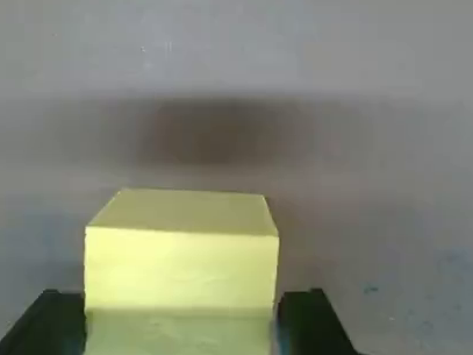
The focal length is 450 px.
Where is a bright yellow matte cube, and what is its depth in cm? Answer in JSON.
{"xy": [180, 263], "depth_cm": 13.8}
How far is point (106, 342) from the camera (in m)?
0.140
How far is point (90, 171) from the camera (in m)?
0.198
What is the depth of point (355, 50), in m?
0.190
